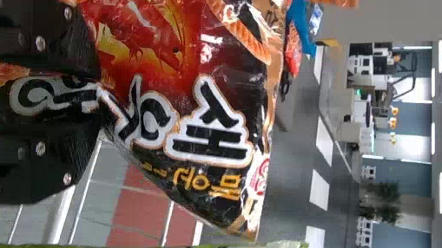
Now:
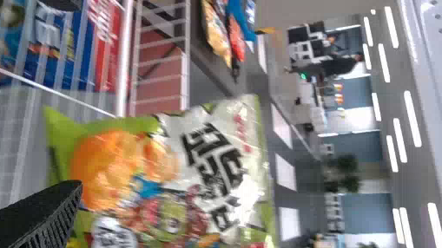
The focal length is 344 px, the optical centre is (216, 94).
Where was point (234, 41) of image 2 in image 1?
[290, 52]
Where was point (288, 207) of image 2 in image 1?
[316, 227]
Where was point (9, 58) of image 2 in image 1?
out of view
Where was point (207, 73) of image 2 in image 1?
hidden
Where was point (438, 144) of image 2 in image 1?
out of view
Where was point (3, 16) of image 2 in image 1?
out of view
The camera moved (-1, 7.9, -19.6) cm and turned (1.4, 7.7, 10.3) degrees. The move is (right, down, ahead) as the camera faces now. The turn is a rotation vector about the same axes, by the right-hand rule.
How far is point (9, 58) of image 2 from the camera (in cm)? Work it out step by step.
Same point in image 1: out of view, so can't triangulate
Depth ~ 40.0 cm
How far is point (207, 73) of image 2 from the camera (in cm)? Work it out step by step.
Same point in image 1: hidden, so can't triangulate
Depth ~ 134.5 cm
